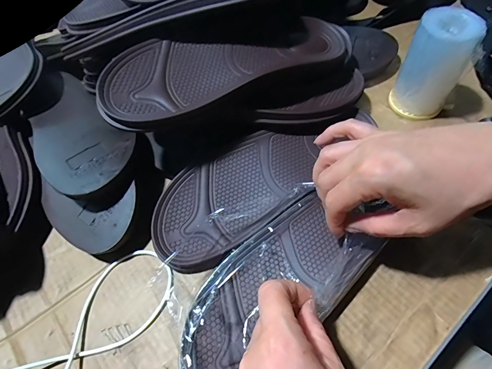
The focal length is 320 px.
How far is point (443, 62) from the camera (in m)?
0.321
